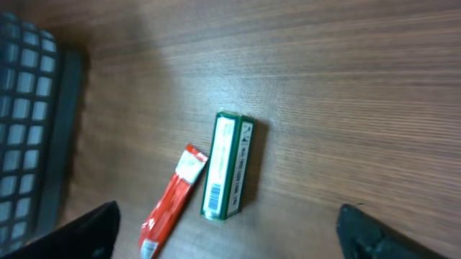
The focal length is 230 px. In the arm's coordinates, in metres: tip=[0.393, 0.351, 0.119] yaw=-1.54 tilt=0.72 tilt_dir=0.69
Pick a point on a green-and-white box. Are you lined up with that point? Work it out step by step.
Green-and-white box: pixel (234, 125)
Where the gripper would land if lowered straight down: (295, 185)
Error right in the image ~ -0.042 m
Error up in the image ~ 0.050 m
Image right, in the arm's axes = (cos(yaw), sin(yaw)) = (cos(-1.54), sin(-1.54)) = (0.031, -1.000)
Image up, in the arm's axes = (-sin(yaw), cos(yaw)) = (1.000, 0.031)
Move = error right * image right + error up * image up = -0.042 * (0.031, -1.000) + 0.050 * (1.000, 0.031) = (0.049, 0.044) m
Target = tip + move = (0.393, 0.351) + (0.049, 0.044) = (0.442, 0.395) m
Length of the move = sqrt(0.049**2 + 0.044**2) = 0.066 m
Lined up (within 0.02 m)? 0.066 >= 0.02, so no
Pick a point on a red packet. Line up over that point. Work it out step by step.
Red packet: pixel (157, 226)
Where the gripper would land if lowered straight down: (295, 185)
Error right in the image ~ -0.148 m
Error up in the image ~ -0.051 m
Image right, in the arm's axes = (cos(yaw), sin(yaw)) = (cos(-1.54), sin(-1.54)) = (0.031, -1.000)
Image up, in the arm's axes = (-sin(yaw), cos(yaw)) = (1.000, 0.031)
Move = error right * image right + error up * image up = -0.148 * (0.031, -1.000) + (-0.051) * (1.000, 0.031) = (-0.056, 0.146) m
Target = tip + move = (0.393, 0.351) + (-0.056, 0.146) = (0.337, 0.497) m
Length of the move = sqrt((-0.056)**2 + 0.146**2) = 0.156 m
Lined up before moving (within 0.02 m)? 0.156 >= 0.02, so no
